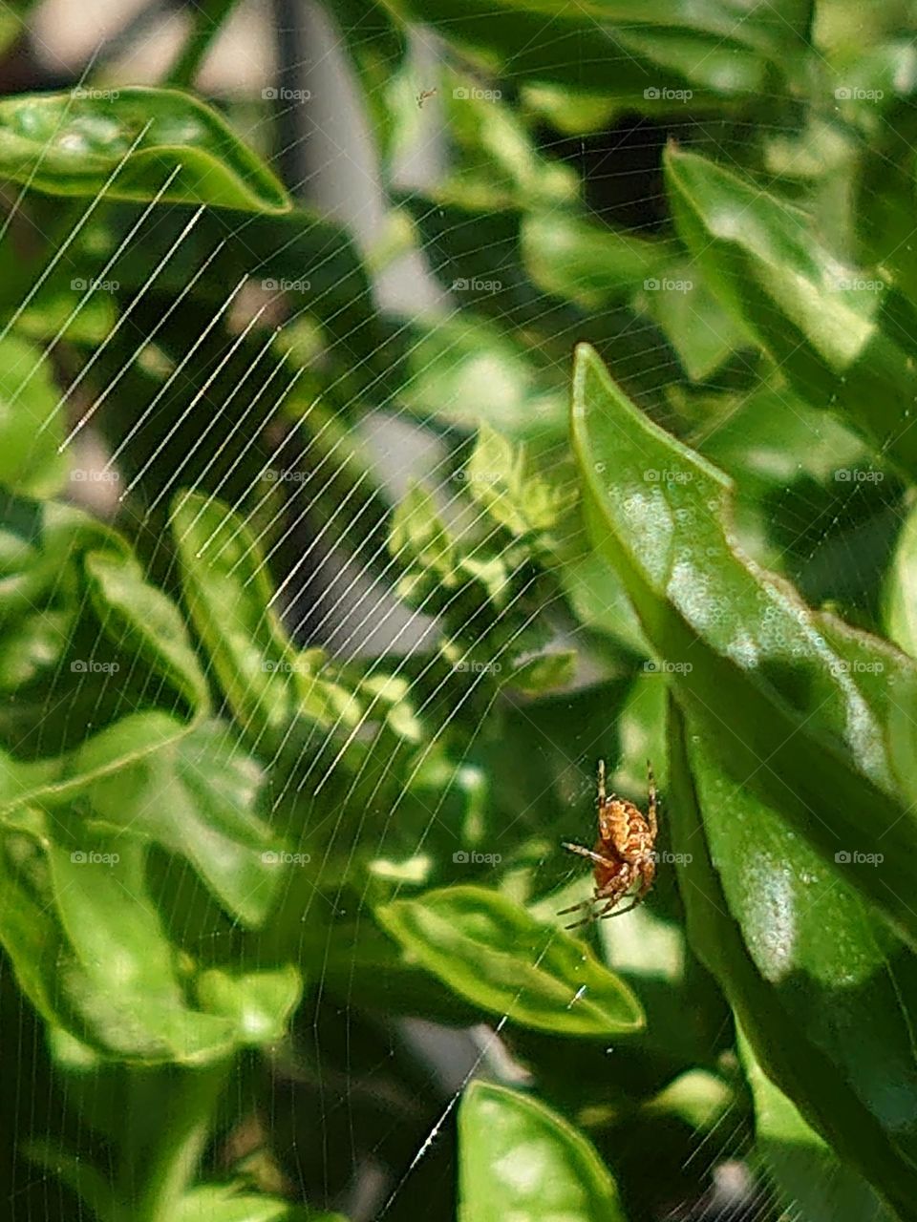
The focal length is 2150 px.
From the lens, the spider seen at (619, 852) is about 24.7 cm away.
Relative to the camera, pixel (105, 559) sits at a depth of 24.2 cm.
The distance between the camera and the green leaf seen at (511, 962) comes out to 24.1 cm.
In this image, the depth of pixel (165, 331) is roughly 24.2 cm.
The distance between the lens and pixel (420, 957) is 24.1 cm.
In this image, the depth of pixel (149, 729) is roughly 24.0 cm.
